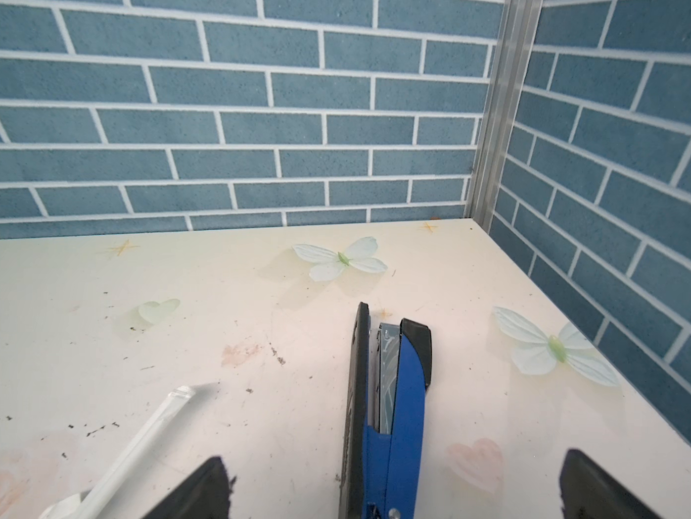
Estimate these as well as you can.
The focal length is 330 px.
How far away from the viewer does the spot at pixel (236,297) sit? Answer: 0.355 metres from the camera.
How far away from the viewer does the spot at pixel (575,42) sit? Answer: 0.352 metres from the camera.
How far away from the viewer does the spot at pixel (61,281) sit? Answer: 0.381 metres from the camera.
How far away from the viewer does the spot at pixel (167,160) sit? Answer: 0.452 metres from the camera.
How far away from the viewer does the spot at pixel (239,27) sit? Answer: 0.392 metres from the camera.
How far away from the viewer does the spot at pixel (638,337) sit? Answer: 0.285 metres from the camera.
